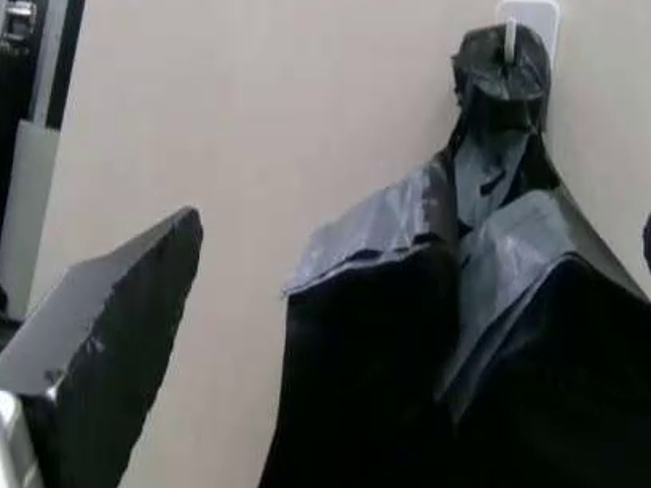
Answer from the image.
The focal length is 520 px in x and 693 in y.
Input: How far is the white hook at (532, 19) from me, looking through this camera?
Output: approximately 387 millimetres
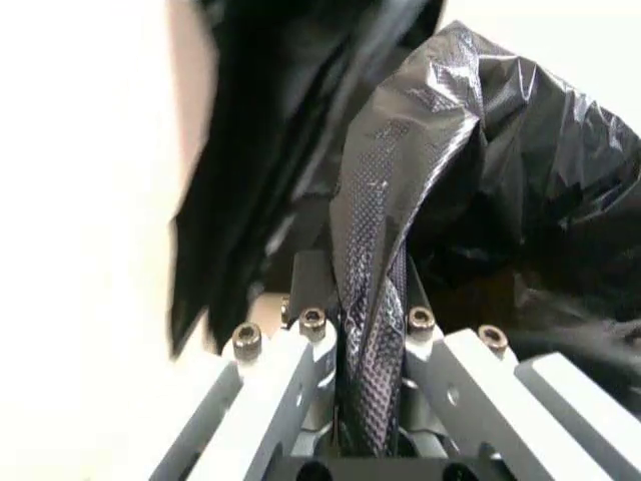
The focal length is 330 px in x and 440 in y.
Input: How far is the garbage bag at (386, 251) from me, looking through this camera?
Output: approximately 94 millimetres
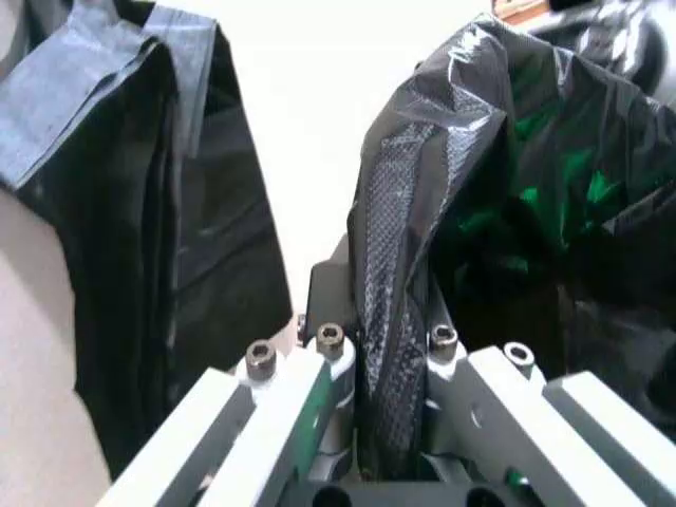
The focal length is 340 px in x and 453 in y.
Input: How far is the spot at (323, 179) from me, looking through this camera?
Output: approximately 655 millimetres
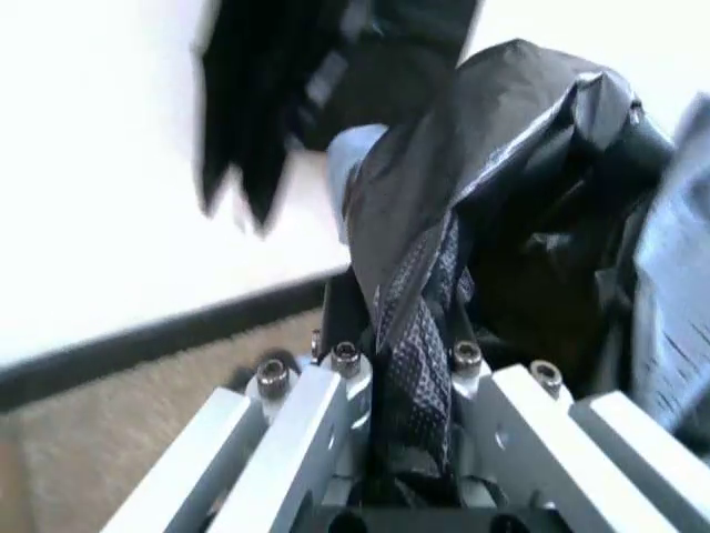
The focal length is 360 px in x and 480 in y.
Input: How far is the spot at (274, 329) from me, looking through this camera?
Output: approximately 537 millimetres
